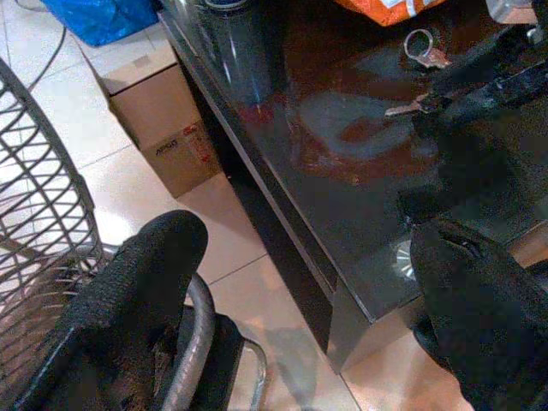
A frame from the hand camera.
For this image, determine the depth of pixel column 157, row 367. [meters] 0.074
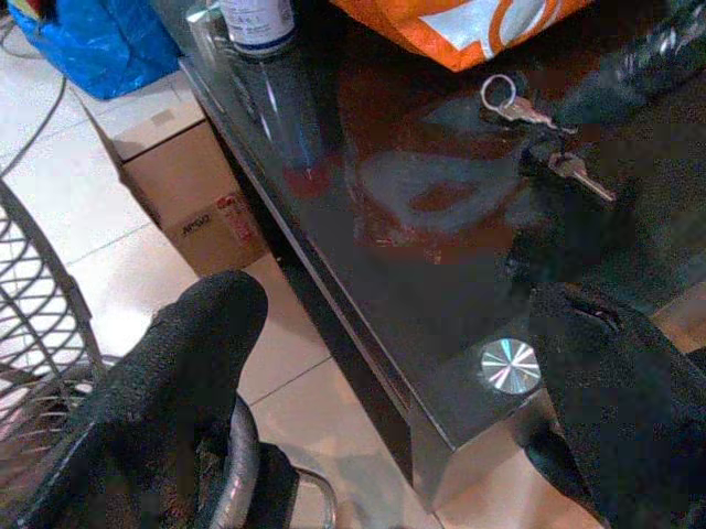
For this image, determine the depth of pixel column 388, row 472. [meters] 0.737
